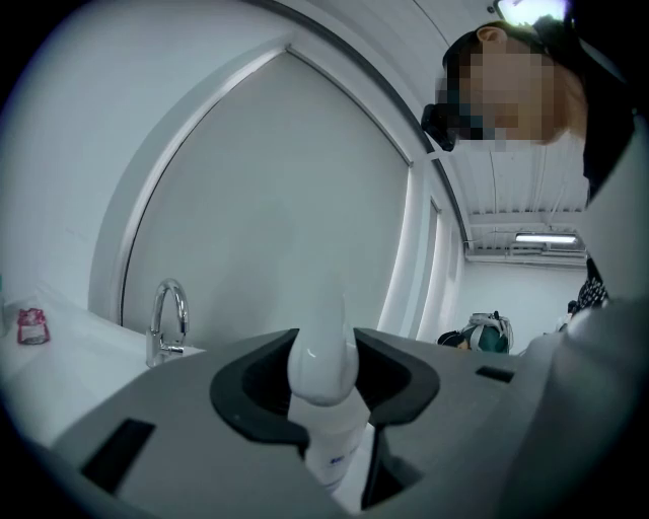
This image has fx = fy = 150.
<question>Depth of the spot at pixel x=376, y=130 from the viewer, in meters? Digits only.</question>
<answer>1.042</answer>
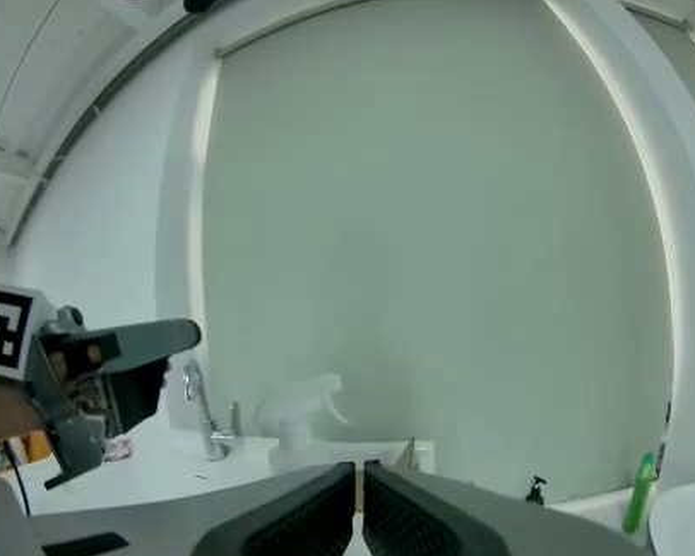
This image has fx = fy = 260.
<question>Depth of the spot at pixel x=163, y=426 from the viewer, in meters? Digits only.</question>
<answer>0.648</answer>
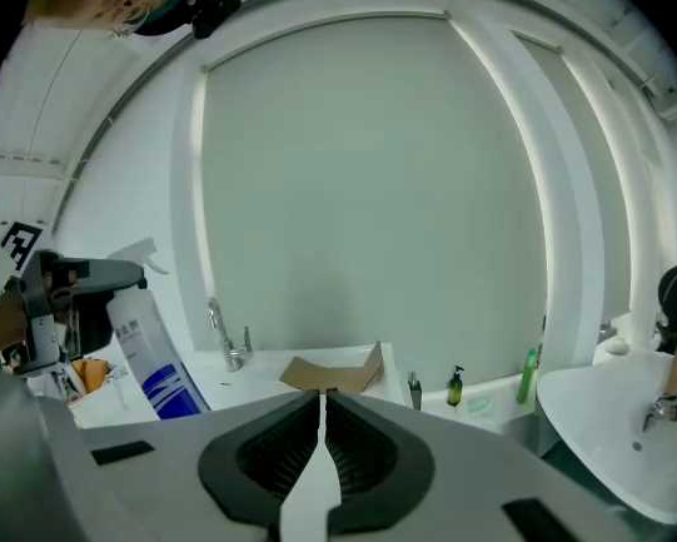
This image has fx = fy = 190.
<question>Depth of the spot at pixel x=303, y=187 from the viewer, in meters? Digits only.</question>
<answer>0.714</answer>
